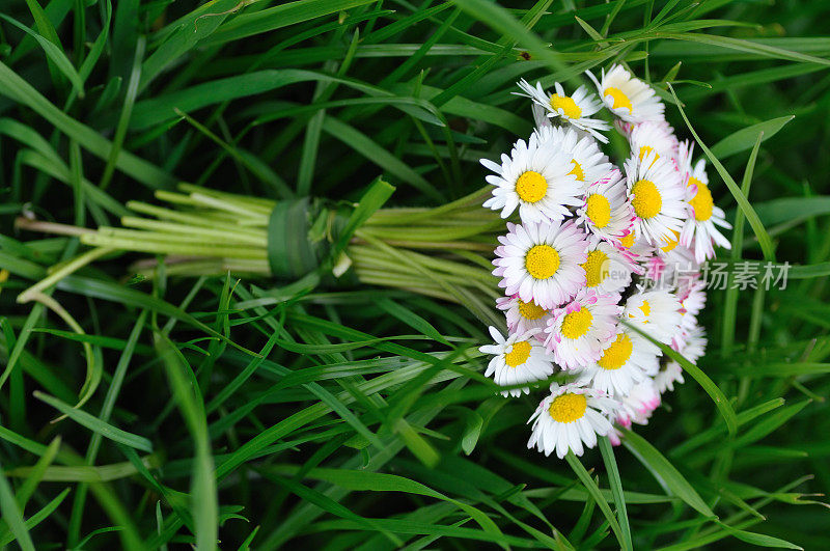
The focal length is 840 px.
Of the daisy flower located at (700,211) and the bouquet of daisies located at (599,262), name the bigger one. the bouquet of daisies
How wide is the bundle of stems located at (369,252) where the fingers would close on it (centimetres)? 1.9 centimetres
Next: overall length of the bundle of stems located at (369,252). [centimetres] 8.8 centimetres
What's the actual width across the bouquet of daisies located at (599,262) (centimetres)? 4.5 centimetres
